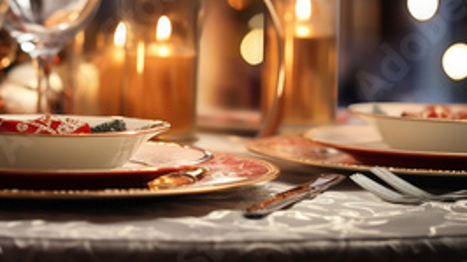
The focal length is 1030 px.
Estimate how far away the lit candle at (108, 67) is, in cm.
123.7
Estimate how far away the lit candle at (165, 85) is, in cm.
116.2
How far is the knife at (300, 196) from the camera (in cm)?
73.9
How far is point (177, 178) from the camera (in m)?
0.783
